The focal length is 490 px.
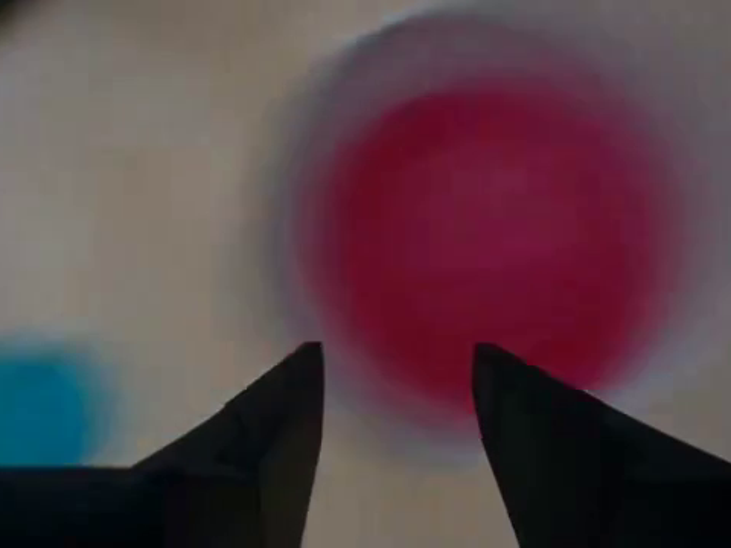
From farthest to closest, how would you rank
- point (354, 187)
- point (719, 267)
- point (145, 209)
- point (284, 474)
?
point (145, 209), point (354, 187), point (719, 267), point (284, 474)

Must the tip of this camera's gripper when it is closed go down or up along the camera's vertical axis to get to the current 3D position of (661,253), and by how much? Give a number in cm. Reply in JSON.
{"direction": "up", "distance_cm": 3.1}

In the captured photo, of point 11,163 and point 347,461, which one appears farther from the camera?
point 11,163

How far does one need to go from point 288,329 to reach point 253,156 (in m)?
0.120

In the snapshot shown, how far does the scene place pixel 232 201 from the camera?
1.094ft

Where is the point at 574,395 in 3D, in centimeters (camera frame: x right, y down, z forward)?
(3.3, 1.9, 7.9)

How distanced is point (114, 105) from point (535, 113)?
0.986 ft

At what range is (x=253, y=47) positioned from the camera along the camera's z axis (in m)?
0.344

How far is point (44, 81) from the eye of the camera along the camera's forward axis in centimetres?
38.9

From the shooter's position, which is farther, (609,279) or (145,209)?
(145,209)

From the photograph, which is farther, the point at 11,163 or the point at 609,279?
the point at 11,163

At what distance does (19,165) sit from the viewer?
1.262 feet

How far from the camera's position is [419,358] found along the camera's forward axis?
0.290 m

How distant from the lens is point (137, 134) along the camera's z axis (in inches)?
14.16

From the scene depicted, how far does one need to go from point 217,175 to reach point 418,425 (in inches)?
8.32

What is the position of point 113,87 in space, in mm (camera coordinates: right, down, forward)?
(-192, -142, 371)

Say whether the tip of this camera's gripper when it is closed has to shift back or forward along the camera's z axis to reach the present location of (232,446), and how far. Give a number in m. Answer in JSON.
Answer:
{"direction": "back", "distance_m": 0.049}

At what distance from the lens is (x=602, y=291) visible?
27.0 cm

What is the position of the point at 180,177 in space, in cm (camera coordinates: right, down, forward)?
(-13.1, -6.8, 34.6)

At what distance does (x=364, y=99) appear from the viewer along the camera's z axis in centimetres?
31.8

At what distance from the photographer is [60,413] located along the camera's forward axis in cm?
34.7

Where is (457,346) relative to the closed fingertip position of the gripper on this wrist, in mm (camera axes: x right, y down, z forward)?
(44, 22, 176)

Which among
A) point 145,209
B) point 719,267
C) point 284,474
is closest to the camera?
point 284,474

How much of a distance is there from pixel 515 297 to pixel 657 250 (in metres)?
0.078

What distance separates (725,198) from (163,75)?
369mm

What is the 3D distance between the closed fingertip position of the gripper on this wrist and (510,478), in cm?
3.3

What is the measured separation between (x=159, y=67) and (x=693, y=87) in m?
0.349
